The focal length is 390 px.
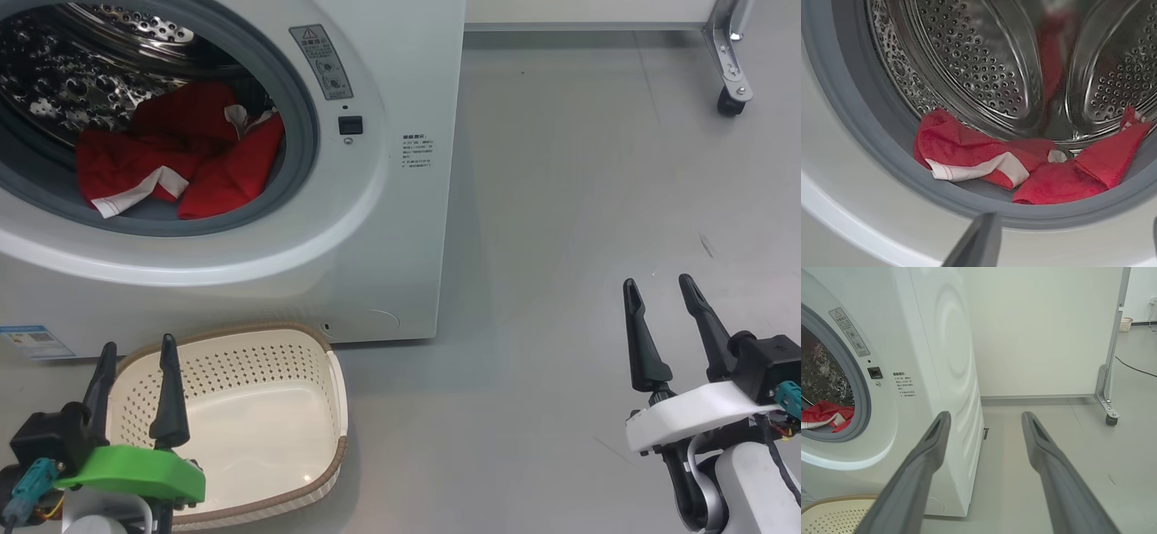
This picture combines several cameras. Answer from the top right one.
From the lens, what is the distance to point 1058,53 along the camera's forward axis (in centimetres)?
62.5

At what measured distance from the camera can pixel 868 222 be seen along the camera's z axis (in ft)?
1.258

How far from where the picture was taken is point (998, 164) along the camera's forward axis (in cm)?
35.2

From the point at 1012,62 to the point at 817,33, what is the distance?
1.227 feet

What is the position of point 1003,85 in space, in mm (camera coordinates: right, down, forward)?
(43, -80, 677)

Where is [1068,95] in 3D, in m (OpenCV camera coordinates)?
(0.150, -0.065, 0.651)

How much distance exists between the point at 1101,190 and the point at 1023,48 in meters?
0.370

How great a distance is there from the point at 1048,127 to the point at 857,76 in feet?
1.309

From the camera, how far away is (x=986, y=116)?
27.66 inches

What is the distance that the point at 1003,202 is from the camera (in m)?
0.348

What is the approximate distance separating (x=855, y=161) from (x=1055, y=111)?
38.7 centimetres

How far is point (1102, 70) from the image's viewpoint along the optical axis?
0.618 m

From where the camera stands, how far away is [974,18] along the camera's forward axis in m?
0.649

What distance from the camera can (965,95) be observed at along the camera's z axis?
70.1cm

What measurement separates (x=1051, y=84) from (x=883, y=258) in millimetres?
394

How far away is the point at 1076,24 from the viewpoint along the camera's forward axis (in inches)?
23.40

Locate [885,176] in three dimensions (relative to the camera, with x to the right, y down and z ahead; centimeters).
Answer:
(-7.9, 3.9, 36.7)

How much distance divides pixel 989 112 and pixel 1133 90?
249 mm
